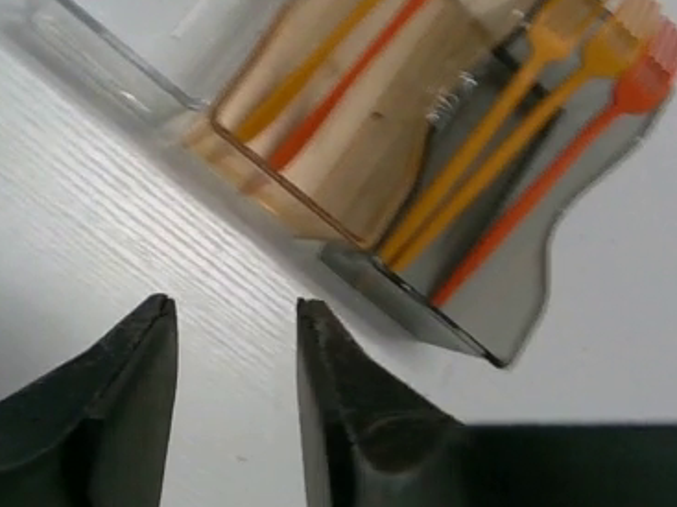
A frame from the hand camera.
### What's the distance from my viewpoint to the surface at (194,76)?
12.4in

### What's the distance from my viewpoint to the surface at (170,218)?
12.3in

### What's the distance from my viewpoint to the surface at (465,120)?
12.9in

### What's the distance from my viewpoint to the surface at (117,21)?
11.9in

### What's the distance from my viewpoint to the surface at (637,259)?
16.7in

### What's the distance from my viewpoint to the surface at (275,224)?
13.1in

